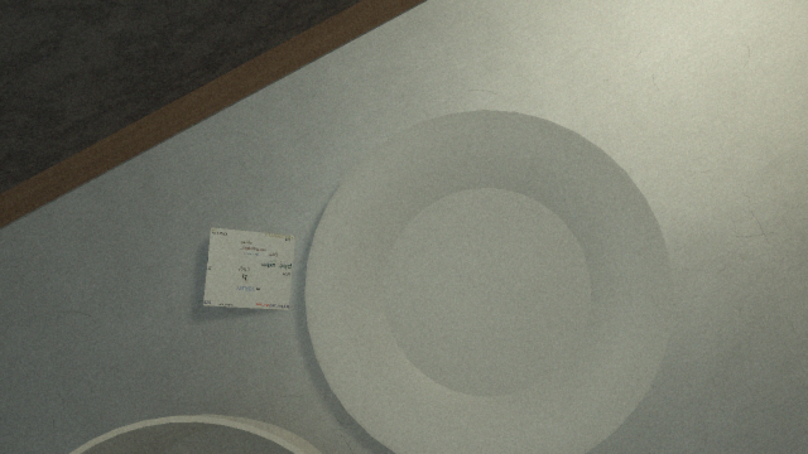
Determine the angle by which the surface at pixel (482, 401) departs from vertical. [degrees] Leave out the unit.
74
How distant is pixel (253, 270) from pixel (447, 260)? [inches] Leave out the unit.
5.5
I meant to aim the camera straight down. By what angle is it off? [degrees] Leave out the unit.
4
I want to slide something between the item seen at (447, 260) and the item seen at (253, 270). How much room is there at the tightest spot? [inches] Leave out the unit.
0.8
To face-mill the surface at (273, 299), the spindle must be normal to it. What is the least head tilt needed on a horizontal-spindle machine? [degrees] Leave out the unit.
66
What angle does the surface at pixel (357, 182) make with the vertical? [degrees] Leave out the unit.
80
